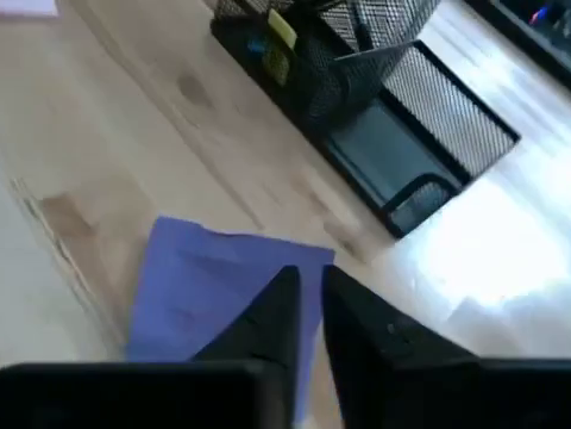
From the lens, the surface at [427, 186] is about 11 inches away.
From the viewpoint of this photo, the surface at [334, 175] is 10 inches away.
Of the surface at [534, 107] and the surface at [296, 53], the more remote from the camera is the surface at [534, 107].
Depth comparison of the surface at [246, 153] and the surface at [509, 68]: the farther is the surface at [509, 68].
